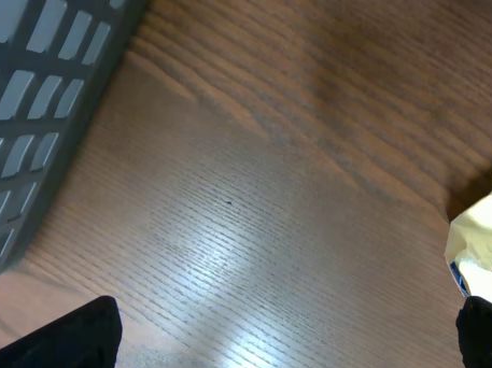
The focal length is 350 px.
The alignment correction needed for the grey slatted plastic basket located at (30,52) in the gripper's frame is eleven centimetres to the left and six centimetres up.
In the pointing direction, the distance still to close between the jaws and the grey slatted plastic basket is nine centimetres.
